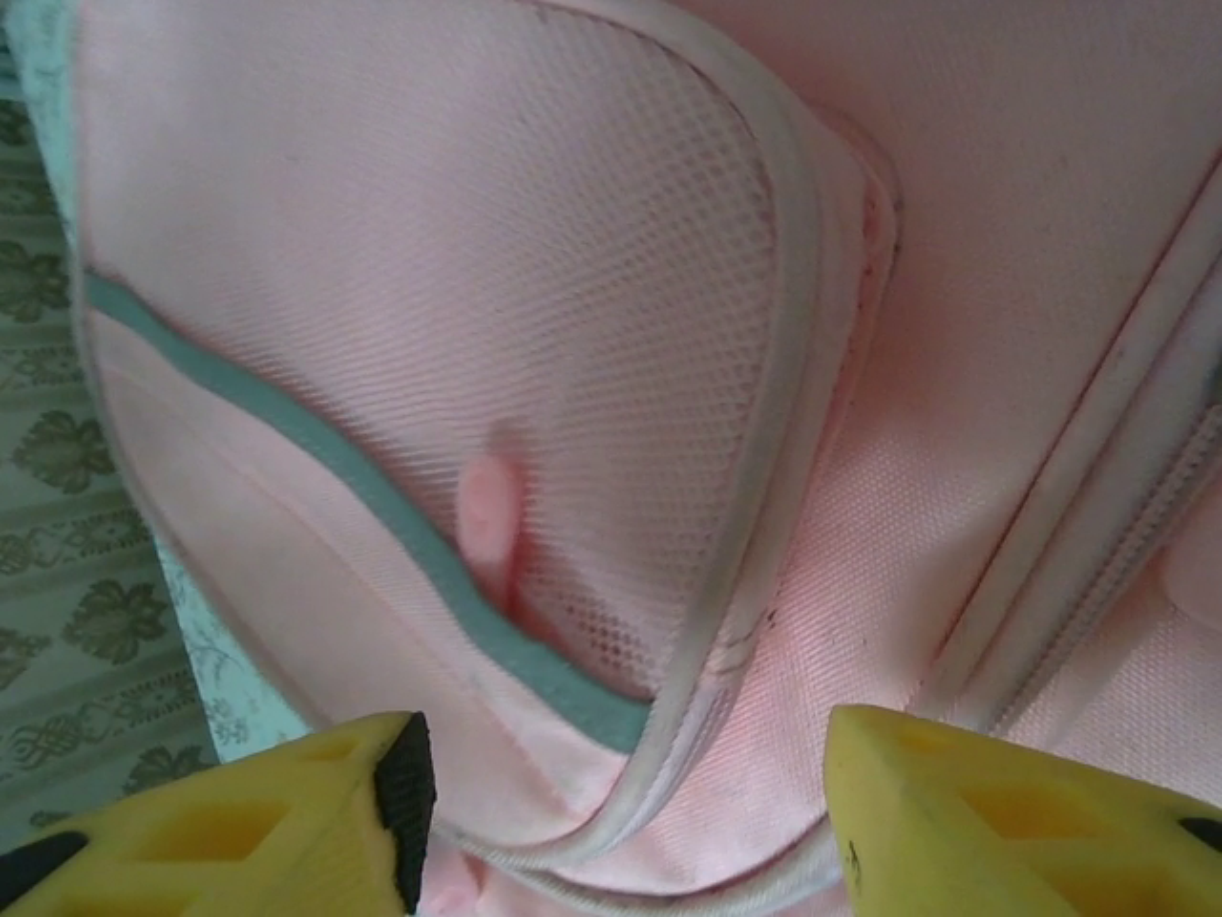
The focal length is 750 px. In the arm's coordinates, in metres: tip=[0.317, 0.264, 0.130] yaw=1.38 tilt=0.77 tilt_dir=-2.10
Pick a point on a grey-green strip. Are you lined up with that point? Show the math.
Grey-green strip: at (604, 715)
Going straight down, the gripper lands at: (688, 701)
Error right in the image ≈ -0.013 m
Error up in the image ≈ -0.006 m
Image right, in the arm's axes = (cos(yaw), sin(yaw)) = (cos(1.38), sin(1.38)) = (0.190, 0.982)
Image up, in the arm's axes = (-sin(yaw), cos(yaw)) = (-0.982, 0.190)
Move = error right × image right + error up × image up = -0.013 × (0.190, 0.982) + (-0.006) × (-0.982, 0.190) = (0.003, -0.014) m
Goal = tip + move = (0.317, 0.264) + (0.003, -0.014) = (0.320, 0.250) m
Distance to move = √(0.003² + (-0.014)²) = 0.014 m
Lined up (within 0.02 m)? 0.014 < 0.02, so yes
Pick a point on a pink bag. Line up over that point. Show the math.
Pink bag: at (333, 234)
Going straight down, the gripper lands at: (688, 701)
Error right in the image ≈ -0.080 m
Error up in the image ≈ 0.068 m
Image right, in the arm's axes = (cos(yaw), sin(yaw)) = (cos(1.38), sin(1.38)) = (0.190, 0.982)
Image up, in the arm's axes = (-sin(yaw), cos(yaw)) = (-0.982, 0.190)
Move = error right × image right + error up × image up = -0.080 × (0.190, 0.982) + 0.068 × (-0.982, 0.190) = (-0.082, -0.066) m
Goal = tip + move = (0.317, 0.264) + (-0.082, -0.066) = (0.235, 0.198) m
Distance to move = √((-0.082)² + (-0.066)²) = 0.105 m
Lined up to begin with (within 0.02 m)? 0.105 ≥ 0.02, so no
